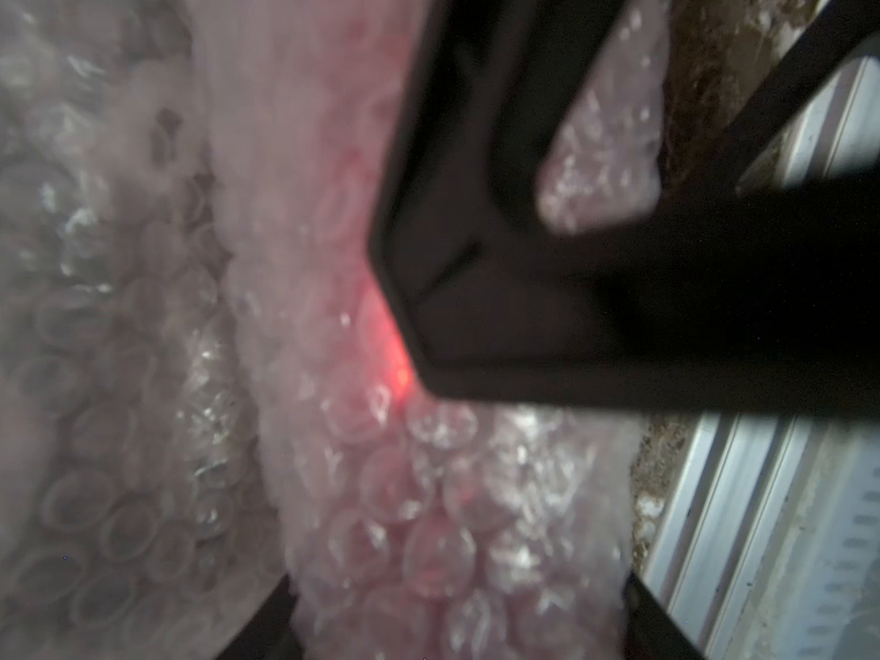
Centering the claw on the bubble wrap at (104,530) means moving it eighty-nine millimetres left and one millimetre up.
